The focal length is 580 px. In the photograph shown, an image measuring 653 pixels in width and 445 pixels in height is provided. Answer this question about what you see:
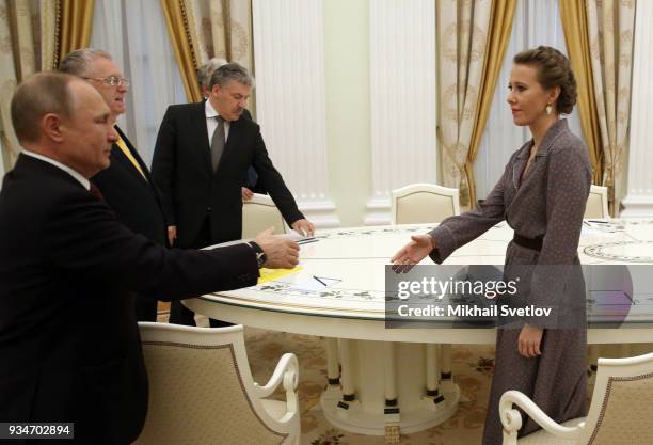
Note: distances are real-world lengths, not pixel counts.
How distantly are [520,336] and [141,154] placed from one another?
12.3ft

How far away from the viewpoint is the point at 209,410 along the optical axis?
1435 millimetres

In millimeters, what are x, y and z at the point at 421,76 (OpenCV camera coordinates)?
(754, -1154, 4582)

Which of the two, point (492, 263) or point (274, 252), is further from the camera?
point (492, 263)

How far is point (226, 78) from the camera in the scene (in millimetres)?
2689

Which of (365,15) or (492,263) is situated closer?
(492,263)

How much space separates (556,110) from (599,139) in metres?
3.60

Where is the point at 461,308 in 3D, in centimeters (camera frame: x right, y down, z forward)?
(43, 28, 185)

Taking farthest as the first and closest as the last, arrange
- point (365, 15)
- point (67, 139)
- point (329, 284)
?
point (365, 15), point (329, 284), point (67, 139)

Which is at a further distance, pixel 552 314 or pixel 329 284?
pixel 329 284

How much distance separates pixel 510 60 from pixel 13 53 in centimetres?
383

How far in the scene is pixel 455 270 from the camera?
7.47 feet

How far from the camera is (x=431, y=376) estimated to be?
2498 mm

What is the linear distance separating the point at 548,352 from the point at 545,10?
3972 mm

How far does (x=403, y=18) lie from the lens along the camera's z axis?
4.52m

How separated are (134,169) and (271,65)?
2654mm

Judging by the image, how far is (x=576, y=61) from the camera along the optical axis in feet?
15.2

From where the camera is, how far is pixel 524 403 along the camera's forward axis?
1.42m

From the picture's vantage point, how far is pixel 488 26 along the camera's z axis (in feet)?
15.0

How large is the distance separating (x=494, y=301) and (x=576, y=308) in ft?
1.15

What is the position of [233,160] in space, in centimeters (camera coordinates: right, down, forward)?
(-46, -30, 286)

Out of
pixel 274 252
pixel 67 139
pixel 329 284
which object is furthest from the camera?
pixel 329 284

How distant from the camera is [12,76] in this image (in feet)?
13.9
